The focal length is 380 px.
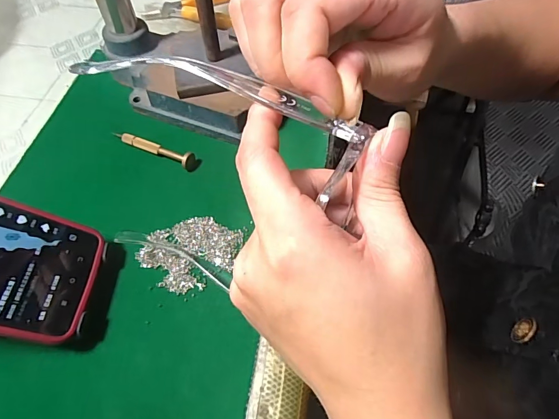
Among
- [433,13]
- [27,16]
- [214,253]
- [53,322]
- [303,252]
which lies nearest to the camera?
[303,252]

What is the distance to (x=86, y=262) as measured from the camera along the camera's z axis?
0.264m

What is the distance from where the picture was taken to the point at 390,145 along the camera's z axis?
15.2 cm

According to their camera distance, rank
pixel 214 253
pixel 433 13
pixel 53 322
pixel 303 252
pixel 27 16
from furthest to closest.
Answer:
1. pixel 27 16
2. pixel 214 253
3. pixel 53 322
4. pixel 433 13
5. pixel 303 252

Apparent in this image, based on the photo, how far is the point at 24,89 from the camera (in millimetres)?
399

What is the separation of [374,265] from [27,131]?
372 mm

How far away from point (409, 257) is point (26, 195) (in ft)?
1.090

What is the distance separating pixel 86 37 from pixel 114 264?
0.313 metres

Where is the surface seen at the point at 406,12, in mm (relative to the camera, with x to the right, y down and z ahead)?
(51, -80, 155)

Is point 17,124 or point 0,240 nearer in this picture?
point 0,240

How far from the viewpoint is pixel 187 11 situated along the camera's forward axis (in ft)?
1.495

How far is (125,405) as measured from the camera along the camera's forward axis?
23.4cm

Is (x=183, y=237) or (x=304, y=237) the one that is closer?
(x=304, y=237)

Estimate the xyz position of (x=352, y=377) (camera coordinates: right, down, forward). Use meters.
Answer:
(0.026, 0.059, 0.134)

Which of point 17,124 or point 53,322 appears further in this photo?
point 17,124

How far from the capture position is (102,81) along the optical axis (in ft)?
1.309

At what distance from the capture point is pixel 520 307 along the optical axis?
19.9cm

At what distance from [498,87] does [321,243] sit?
26.0cm

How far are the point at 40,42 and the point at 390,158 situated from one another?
18.53 inches

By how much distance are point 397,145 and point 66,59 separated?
41.9 cm

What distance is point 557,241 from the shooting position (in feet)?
0.671

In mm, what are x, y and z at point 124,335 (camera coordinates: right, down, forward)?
(-106, 87, 259)

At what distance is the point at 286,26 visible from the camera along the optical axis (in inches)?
5.63
